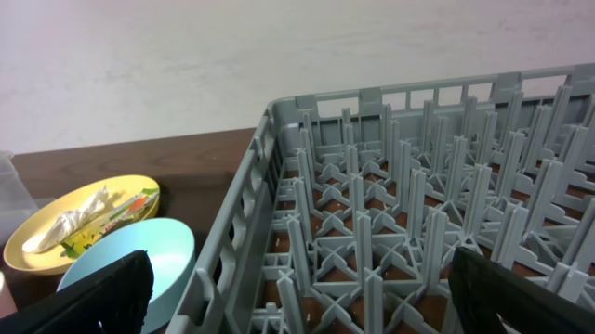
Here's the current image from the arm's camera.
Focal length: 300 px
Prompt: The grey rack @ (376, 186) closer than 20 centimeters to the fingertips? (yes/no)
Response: no

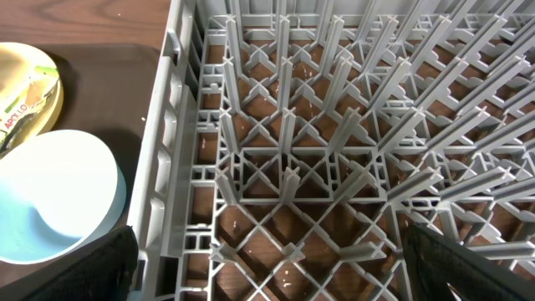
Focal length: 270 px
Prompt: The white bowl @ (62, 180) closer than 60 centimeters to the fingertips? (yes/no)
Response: yes

